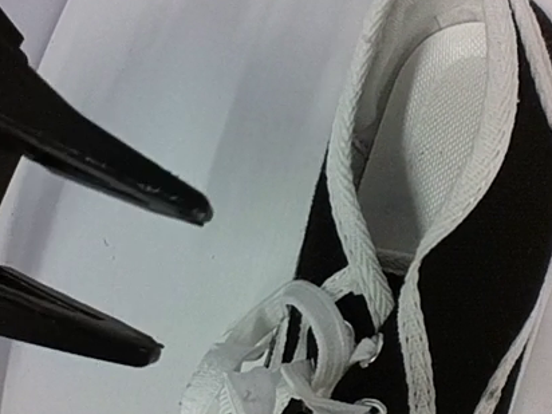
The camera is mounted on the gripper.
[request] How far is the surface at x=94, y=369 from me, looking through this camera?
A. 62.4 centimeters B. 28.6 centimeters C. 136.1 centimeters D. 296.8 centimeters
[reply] B
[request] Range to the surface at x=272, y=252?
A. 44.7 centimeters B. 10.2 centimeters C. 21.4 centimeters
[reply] C
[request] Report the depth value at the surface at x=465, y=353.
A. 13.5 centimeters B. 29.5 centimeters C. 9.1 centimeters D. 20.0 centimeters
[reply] C
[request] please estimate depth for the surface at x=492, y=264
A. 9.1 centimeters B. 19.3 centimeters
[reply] A
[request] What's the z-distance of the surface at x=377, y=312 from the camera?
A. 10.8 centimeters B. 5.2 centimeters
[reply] A
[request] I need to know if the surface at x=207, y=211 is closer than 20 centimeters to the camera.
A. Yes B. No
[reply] A
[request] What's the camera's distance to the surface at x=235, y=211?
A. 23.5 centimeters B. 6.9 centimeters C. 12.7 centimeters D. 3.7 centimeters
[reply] A
